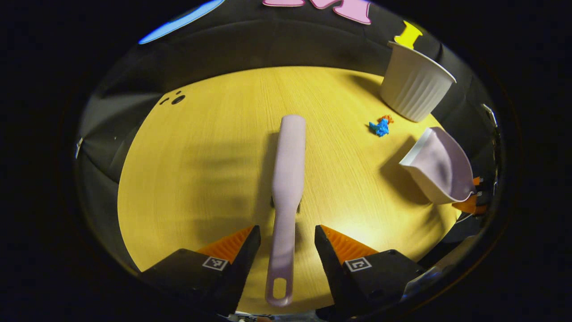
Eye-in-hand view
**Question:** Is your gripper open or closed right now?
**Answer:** Open

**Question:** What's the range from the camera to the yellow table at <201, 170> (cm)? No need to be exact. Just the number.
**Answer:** 21

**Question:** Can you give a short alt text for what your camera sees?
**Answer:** A fisheye view of a wooden tabletop with a long pale pink utensil, a small blue and orange object, and two pale containers.

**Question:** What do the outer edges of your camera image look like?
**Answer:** Dark, with a rounded fisheye border

